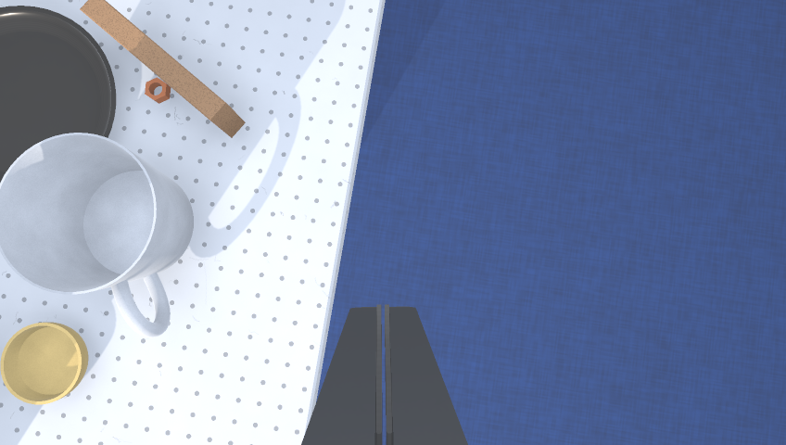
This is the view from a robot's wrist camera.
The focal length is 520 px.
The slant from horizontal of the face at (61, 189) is 84 degrees.
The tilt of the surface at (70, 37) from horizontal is 26 degrees.
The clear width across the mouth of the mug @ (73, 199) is 3.8 inches.
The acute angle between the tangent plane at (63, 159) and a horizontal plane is 84 degrees.
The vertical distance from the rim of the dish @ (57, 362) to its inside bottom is 0.5 inches.
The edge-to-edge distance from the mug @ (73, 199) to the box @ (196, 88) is 1.9 inches.
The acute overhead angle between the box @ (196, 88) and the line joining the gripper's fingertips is 41 degrees.
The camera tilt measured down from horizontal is 85 degrees.
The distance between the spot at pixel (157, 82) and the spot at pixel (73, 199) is 4.3 inches.
